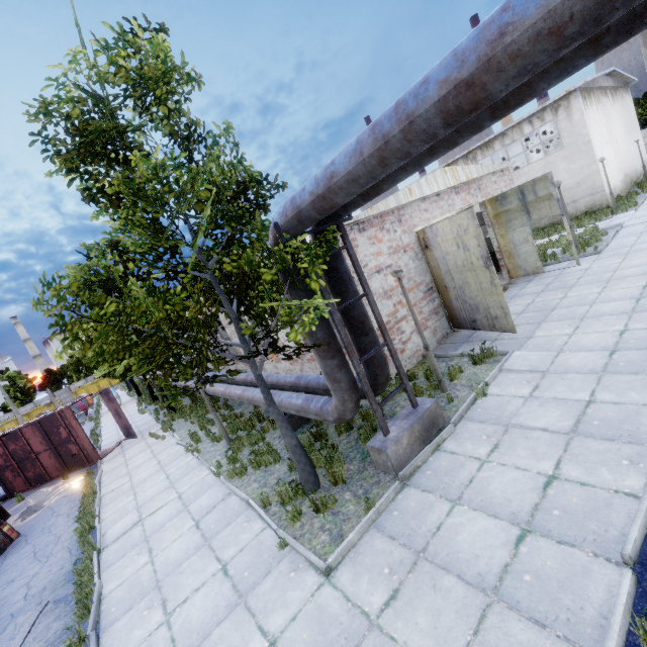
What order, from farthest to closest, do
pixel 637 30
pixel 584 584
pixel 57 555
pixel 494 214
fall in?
pixel 494 214, pixel 57 555, pixel 584 584, pixel 637 30

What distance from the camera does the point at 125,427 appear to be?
17.0m

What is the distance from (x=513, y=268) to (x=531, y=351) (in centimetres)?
802

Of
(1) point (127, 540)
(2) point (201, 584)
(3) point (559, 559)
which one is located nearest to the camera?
(3) point (559, 559)

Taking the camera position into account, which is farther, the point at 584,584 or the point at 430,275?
the point at 430,275

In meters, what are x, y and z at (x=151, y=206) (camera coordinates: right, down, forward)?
(-2.41, -1.63, 4.53)

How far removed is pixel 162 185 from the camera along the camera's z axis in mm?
5215

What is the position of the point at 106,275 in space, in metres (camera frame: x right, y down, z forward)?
(-11.33, -2.51, 16.91)

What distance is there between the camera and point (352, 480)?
6523 millimetres

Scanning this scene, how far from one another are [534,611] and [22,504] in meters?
20.0

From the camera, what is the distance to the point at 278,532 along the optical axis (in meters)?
5.81

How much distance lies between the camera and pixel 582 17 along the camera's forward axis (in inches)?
85.9

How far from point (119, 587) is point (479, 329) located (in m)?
11.4

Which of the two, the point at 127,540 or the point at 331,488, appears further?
the point at 127,540

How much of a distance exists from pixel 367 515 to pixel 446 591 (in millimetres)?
1628

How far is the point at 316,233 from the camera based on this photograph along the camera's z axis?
6.54 m

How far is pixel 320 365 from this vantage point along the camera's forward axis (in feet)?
21.5

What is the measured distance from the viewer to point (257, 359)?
60.2 feet

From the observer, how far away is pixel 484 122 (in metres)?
3.77

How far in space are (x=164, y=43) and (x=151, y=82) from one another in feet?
2.07

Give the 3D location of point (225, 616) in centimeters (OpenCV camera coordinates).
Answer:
(-145, 436, 482)

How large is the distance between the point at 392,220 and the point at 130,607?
1156 cm

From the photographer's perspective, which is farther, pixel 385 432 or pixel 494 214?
pixel 494 214
